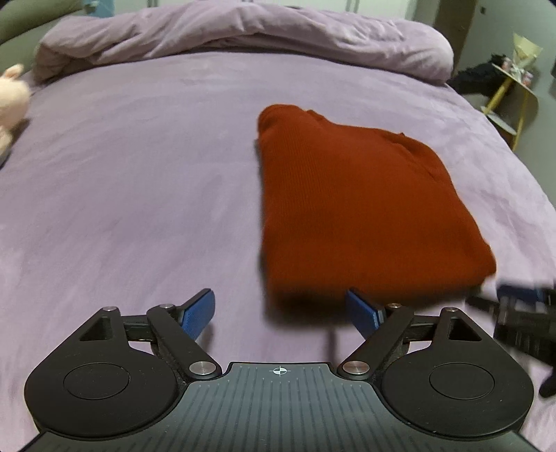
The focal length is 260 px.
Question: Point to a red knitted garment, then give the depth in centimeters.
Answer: column 358, row 209, 18.7 centimeters

